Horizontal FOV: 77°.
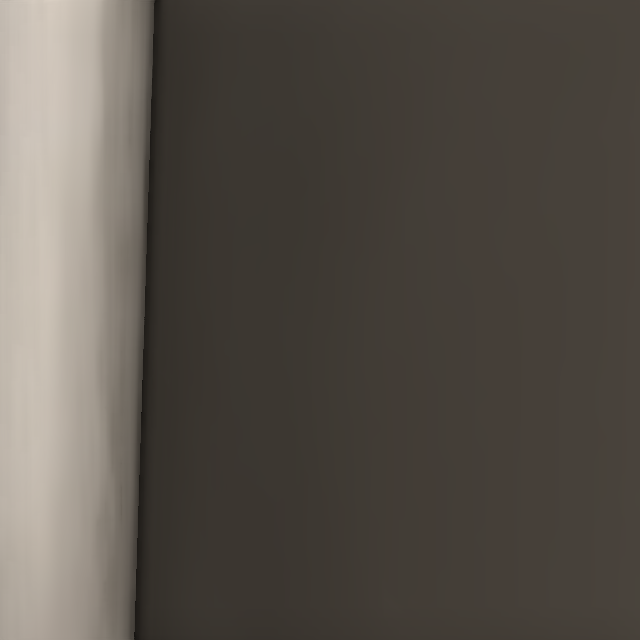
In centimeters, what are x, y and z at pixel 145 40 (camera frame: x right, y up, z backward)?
(-17.2, 27.6, -39.5)

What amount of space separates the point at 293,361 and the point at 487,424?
100mm

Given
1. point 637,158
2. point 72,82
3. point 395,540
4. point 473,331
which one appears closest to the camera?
point 637,158

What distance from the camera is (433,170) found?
13.5 centimetres

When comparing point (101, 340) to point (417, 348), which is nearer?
point (417, 348)

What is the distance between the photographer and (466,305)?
124 mm

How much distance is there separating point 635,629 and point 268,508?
157 millimetres

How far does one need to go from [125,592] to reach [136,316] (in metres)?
0.265

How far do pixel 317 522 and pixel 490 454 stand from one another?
94 millimetres

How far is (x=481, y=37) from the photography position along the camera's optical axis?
12.3 cm

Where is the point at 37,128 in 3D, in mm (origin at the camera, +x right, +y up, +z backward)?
(-240, 163, -340)

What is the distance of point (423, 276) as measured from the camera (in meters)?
0.137

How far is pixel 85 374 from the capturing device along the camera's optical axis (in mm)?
363

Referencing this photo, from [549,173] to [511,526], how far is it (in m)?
0.097

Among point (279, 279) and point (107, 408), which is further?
point (107, 408)

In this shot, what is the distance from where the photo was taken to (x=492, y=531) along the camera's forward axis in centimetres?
11.6

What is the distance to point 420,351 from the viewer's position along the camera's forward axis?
137mm

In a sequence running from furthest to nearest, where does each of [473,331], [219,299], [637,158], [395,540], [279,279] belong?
[219,299], [279,279], [395,540], [473,331], [637,158]

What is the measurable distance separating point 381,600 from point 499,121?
0.548 feet

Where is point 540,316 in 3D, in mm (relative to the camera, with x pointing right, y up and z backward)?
(59, 1, -107)

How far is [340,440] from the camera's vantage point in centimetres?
16.7

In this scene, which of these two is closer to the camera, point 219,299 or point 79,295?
point 219,299

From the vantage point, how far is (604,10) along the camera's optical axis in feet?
0.321
